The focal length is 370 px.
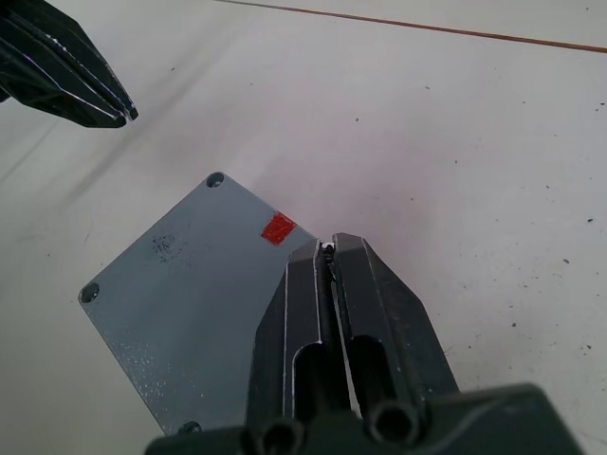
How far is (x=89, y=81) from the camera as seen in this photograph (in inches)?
4.71

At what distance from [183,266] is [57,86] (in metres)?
0.070

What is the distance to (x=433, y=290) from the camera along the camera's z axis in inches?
6.60

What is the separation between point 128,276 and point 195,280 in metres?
0.024

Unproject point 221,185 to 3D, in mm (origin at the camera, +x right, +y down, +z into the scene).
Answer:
(-31, -16, 137)

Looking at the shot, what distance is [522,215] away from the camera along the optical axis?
18.0cm

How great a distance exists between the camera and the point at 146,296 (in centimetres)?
11.8

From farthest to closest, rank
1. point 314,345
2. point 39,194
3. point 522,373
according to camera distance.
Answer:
point 39,194, point 522,373, point 314,345

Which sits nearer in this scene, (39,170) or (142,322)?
(142,322)

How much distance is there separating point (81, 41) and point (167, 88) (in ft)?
0.611

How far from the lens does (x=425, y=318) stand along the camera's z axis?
6.7cm

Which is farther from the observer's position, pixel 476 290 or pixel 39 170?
pixel 39 170

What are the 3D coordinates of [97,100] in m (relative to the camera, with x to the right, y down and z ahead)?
(-0.067, -0.042, 0.117)

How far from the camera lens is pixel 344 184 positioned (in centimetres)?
21.2

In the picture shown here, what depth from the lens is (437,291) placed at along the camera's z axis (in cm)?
16.7

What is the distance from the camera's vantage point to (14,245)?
0.738ft
